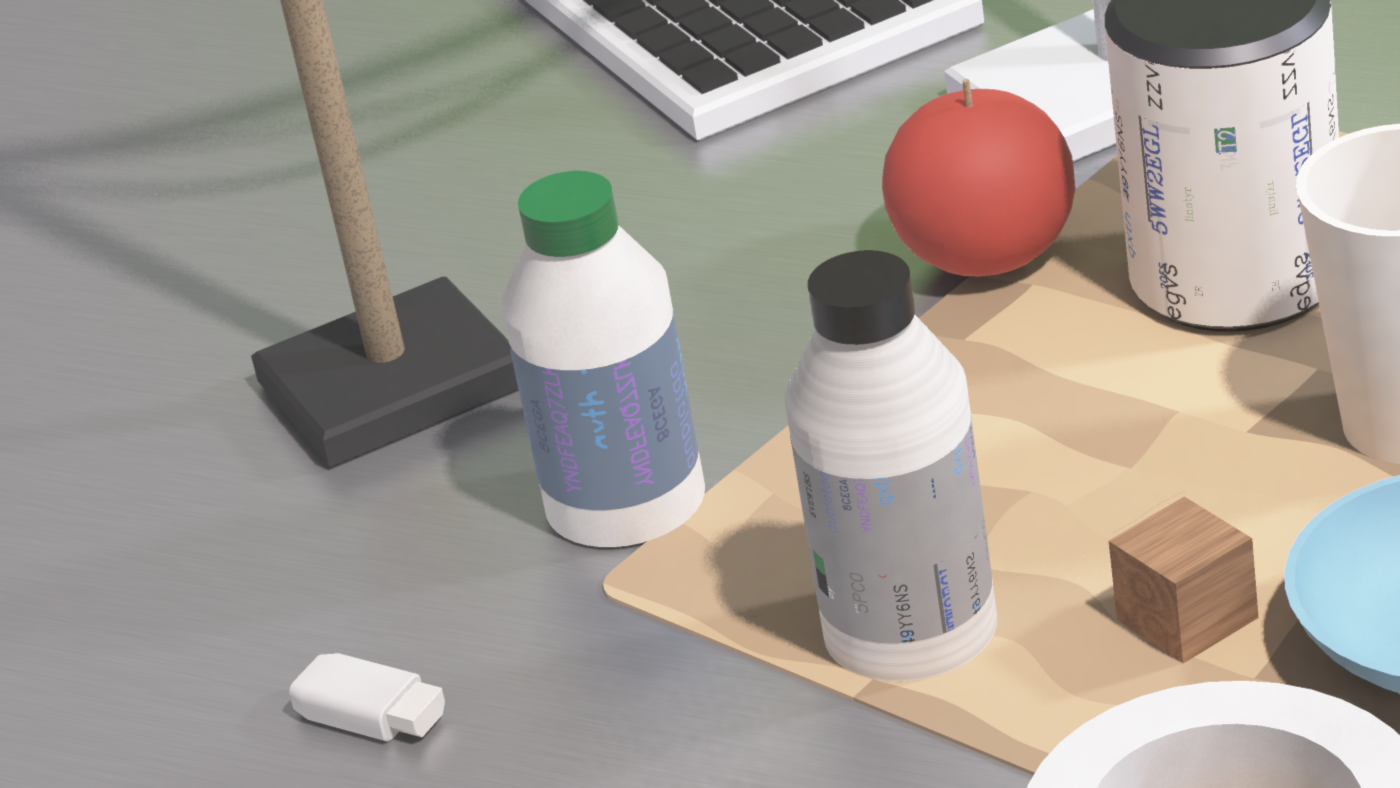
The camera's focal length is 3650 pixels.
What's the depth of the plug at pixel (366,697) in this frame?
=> The depth is 44.1 in.
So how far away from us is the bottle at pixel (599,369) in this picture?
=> Roughly 45.1 in from the viewpoint.
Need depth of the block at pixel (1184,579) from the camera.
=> It's 42.4 in away.
